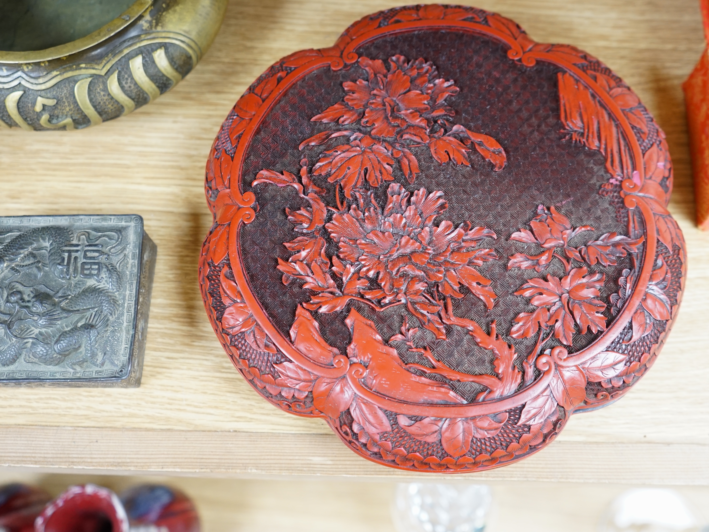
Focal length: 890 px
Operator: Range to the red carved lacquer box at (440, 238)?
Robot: Approx. 539 mm.
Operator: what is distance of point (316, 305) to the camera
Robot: Approx. 525 mm.
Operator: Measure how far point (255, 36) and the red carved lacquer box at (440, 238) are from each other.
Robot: Approx. 225 mm.
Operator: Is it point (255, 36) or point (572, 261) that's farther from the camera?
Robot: Point (255, 36).
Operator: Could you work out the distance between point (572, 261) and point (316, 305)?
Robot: Approx. 155 mm.
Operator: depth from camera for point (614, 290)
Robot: Approx. 528 mm.
